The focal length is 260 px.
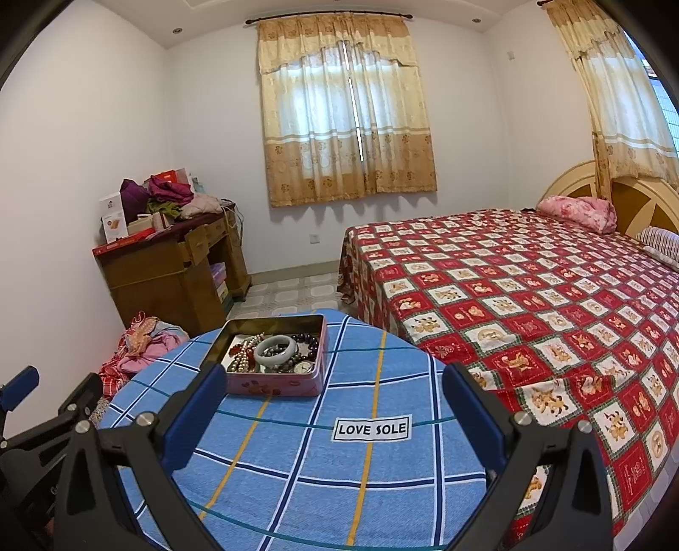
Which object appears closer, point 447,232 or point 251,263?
point 447,232

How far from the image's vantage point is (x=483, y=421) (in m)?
0.069

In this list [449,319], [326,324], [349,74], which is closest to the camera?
[326,324]

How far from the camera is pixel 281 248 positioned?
92.99 inches

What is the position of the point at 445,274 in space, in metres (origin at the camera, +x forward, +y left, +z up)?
(0.674, -0.316, 0.041)

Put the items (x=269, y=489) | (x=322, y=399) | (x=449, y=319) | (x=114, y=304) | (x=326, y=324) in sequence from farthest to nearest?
(x=114, y=304)
(x=449, y=319)
(x=326, y=324)
(x=322, y=399)
(x=269, y=489)

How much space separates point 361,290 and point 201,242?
2.989 ft

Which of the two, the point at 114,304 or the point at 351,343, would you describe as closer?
the point at 351,343

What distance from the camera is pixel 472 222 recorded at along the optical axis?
1.285 metres

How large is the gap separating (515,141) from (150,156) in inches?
133.27

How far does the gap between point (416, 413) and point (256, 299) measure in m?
2.008

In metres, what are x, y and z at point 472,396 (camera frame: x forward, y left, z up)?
(0.080, -0.052, -0.039)

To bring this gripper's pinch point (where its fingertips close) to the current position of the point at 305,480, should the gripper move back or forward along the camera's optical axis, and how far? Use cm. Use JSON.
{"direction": "forward", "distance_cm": 10.3}

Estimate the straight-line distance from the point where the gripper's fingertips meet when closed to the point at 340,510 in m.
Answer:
0.198

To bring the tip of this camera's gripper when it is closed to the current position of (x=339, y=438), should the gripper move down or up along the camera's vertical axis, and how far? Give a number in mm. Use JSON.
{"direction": "down", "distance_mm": 147}

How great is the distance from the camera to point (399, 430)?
0.273 m

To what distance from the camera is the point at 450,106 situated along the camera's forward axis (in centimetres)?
185.4

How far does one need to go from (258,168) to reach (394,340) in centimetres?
209.9

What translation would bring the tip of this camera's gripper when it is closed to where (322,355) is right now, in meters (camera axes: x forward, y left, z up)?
(0.258, 0.015, -0.064)

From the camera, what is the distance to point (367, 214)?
229.9 cm

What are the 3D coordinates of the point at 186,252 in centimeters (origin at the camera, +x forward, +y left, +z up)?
(114.6, 72.5, 18.4)

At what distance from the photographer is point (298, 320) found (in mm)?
479

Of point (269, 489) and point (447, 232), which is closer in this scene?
point (269, 489)

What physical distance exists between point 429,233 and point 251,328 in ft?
3.145

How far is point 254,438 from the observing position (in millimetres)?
293

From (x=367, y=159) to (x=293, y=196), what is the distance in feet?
2.338

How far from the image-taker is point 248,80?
1676 millimetres
